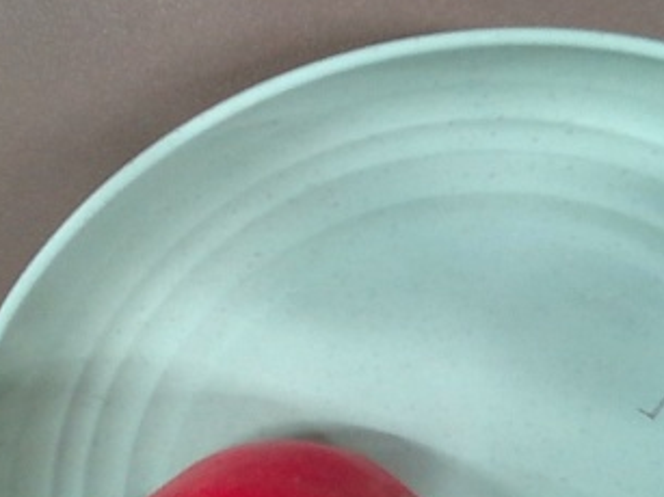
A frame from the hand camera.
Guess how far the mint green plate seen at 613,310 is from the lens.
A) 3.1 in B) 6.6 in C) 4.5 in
B)
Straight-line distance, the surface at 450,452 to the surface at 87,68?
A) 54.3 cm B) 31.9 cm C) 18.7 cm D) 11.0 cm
D)
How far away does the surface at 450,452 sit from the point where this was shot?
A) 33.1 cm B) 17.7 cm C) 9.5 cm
B)
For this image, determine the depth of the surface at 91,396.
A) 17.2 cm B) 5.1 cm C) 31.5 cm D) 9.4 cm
A)
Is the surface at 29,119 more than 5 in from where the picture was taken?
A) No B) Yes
B)
